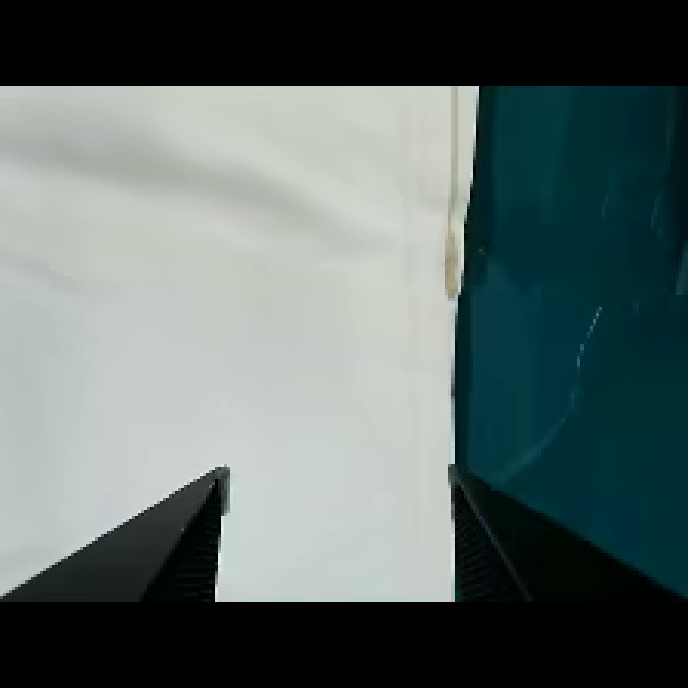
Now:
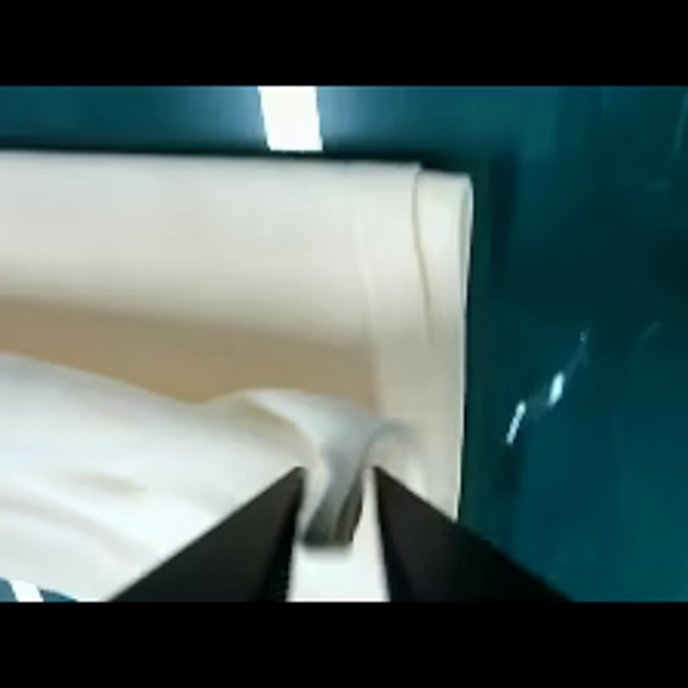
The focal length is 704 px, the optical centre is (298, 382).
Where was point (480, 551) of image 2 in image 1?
on the gripper
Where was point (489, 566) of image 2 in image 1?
on the gripper
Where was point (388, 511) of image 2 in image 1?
on the gripper
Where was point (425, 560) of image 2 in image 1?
on the gripper
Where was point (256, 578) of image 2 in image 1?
on the gripper
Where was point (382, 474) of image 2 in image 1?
on the gripper
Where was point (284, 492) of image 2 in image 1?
on the gripper
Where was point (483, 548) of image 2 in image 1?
on the gripper
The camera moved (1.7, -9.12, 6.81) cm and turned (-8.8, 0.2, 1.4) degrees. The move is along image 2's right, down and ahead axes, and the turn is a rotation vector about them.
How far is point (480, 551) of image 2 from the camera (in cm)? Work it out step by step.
In image 1: it moves with the camera, so can't triangulate
Depth: about 11.8 cm
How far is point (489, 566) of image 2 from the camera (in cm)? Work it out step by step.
In image 1: it moves with the camera, so can't triangulate
Depth: about 11.2 cm
